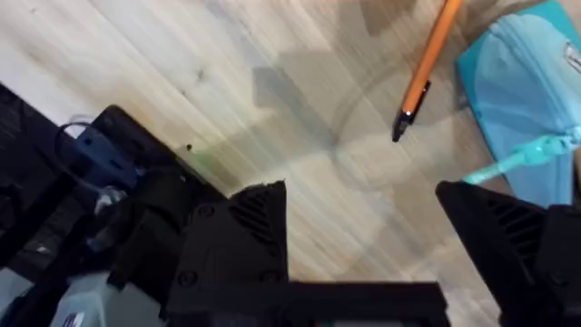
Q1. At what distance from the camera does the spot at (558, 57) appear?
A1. Roughly 9 inches.

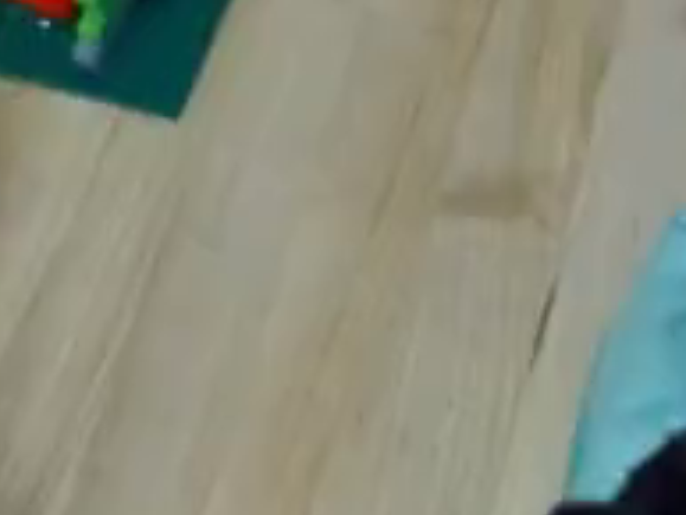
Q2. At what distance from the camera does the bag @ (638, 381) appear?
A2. Roughly 13 inches.

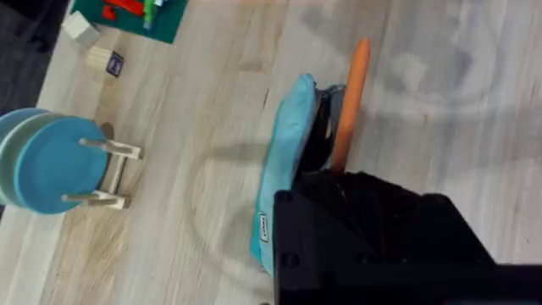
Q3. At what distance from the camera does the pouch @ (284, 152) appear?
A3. Roughly 13 inches.

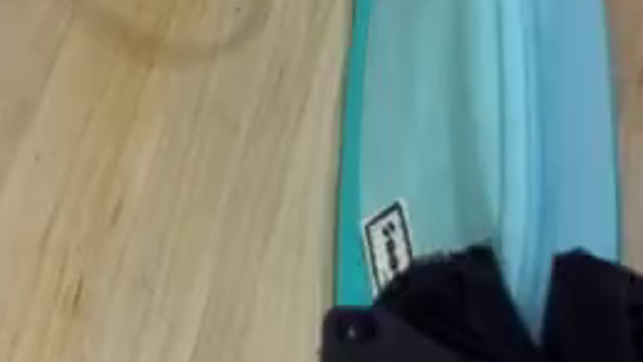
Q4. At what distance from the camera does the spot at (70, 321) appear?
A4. Roughly 11 inches.

